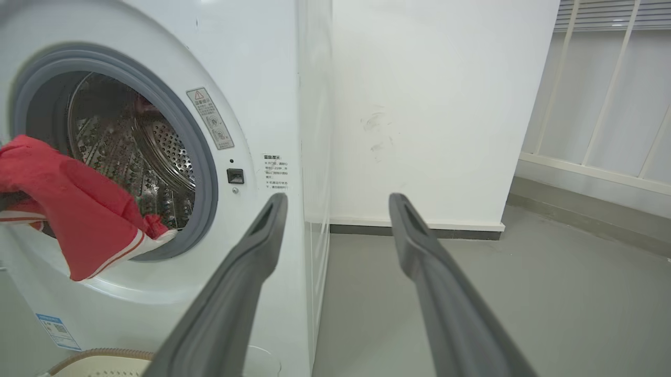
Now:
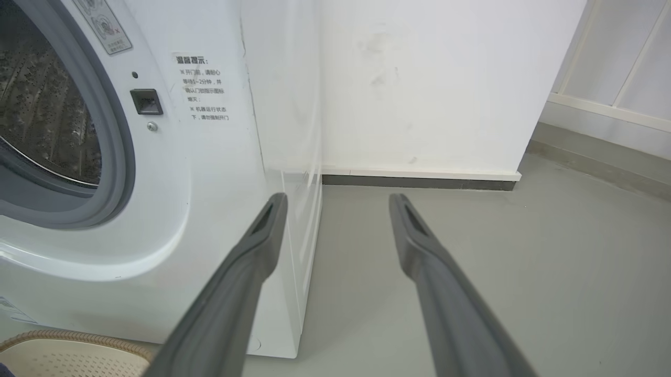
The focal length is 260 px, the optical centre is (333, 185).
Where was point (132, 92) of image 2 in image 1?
[227, 170]
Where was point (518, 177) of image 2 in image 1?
[502, 227]
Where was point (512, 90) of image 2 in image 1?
[487, 155]
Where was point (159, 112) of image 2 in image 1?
[242, 182]
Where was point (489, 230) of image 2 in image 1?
[478, 275]
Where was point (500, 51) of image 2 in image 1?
[473, 126]
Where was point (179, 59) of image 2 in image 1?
[265, 156]
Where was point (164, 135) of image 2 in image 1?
[241, 196]
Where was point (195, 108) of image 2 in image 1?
[269, 182]
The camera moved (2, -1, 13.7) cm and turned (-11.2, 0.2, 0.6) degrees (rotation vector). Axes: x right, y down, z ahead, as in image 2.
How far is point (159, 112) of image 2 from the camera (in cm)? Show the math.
In image 1: (242, 182)
Lens distortion: small
Without the rotation = (242, 182) rotated by (11.2, -0.2, -0.6) degrees = (239, 131)
Disparity in x = 239 − 159 = 80 px
Pixels from centre = 239 − 333 = -94 px
Depth = (focal length × move right − pixels from centre × move ahead) ÷ disparity = (260 × 2 − (-94) × 13.7) ÷ 80 = (520 − (-1287.8)) ÷ 80 = 1807.8 ÷ 80 = 22.6 cm
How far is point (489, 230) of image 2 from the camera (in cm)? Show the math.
In image 1: (478, 275)
Lens distortion: small
Without the rotation = (478, 275) rotated by (11.2, -0.2, -0.6) degrees = (471, 220)
Disparity in x = 471 − 489 = -18 px
Pixels from centre = 471 − 333 = 138 px
Depth = (focal length × move right − pixels from centre × move ahead) ÷ disparity = (260 × 2 − 138 × 13.7) ÷ (-18) = (520 − 1890.6) ÷ (-18) = -1370.6 ÷ (-18) = 76.1 cm
